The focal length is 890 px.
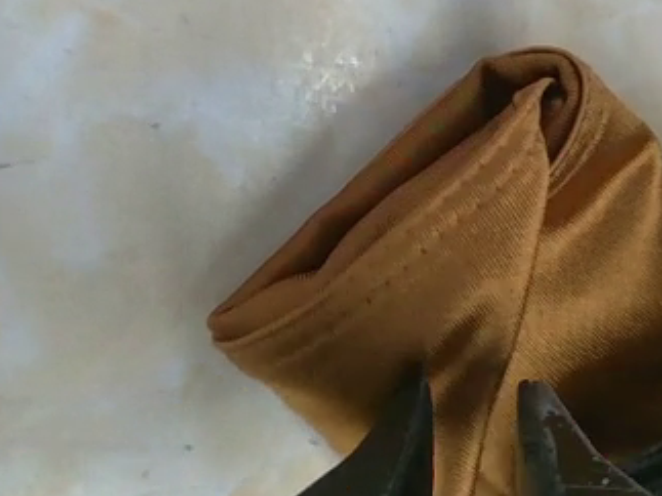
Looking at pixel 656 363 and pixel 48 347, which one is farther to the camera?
pixel 656 363

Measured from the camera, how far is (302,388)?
15.4 centimetres

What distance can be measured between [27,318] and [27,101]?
0.03 meters

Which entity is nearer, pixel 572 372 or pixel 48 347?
pixel 48 347

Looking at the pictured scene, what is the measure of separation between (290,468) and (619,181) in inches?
3.28

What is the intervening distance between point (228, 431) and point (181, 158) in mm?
49

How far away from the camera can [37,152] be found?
0.456ft

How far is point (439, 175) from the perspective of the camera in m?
0.15

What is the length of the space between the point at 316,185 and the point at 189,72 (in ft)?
0.09

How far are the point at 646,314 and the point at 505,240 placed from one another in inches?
1.84

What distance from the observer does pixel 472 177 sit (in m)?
0.15

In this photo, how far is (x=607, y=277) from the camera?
17.3cm

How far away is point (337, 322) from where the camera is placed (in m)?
0.15

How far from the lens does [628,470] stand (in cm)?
16.3

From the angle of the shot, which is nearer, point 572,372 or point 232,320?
point 232,320

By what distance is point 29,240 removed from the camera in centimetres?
14.1

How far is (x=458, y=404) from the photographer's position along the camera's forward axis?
0.525 ft

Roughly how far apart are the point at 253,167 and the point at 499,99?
0.151 ft

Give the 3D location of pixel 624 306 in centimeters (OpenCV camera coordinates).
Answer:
(6.1, 1.2, 17.7)

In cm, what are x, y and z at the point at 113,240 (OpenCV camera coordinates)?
(-3.3, -0.1, 14.6)

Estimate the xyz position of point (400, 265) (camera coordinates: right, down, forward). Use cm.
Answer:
(1.2, 0.3, 15.1)
